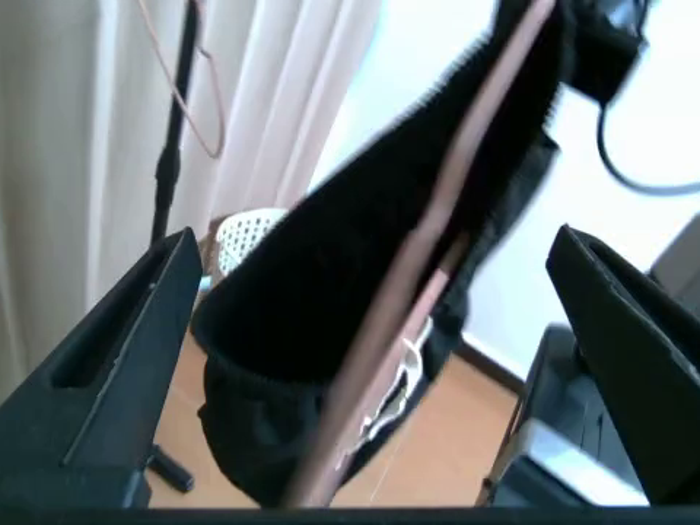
Operator: Find the distance between the surface at x=479, y=353 and the camera. A rough figure will do. Spell it out.
Robot: One hundred seventy-seven centimetres
Operator: Any idea how far the surface at x=308, y=166 is from the surface at x=207, y=92? A rough figure will do. Spell it out.
Robot: Seventy-one centimetres
Operator: The surface at x=143, y=223 to the surface at x=479, y=353, how far? A rough figure will do. Spell it out.
Robot: One hundred twenty-five centimetres
Operator: In terms of depth, which comes first from the camera: the surface at x=143, y=223 or the surface at x=585, y=142?
Robot: The surface at x=143, y=223
Operator: Is the gap between the camera and the surface at x=207, y=92 smaller than 200 centimetres? (yes/no)
Robot: Yes
Operator: How far into the scene is the surface at x=212, y=175, counting from the camera? A rough figure will do. Spell it out.
Robot: One hundred twenty centimetres
Operator: Please report the distance between the lens and the surface at x=403, y=85. A rough figure will do. Spell it out.
Robot: One hundred fifty-four centimetres
